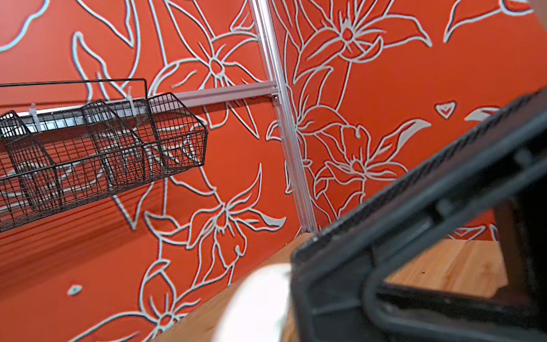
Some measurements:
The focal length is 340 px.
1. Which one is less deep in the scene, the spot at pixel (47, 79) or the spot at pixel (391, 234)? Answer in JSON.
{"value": "spot at pixel (391, 234)"}
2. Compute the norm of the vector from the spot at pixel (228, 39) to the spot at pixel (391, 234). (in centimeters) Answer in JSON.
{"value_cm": 88.2}
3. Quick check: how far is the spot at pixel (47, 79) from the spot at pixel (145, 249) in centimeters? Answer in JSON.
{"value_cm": 30.9}
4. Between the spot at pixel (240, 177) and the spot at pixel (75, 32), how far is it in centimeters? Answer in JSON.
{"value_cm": 41.3}
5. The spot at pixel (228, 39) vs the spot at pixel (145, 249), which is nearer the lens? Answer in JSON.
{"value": "spot at pixel (145, 249)"}
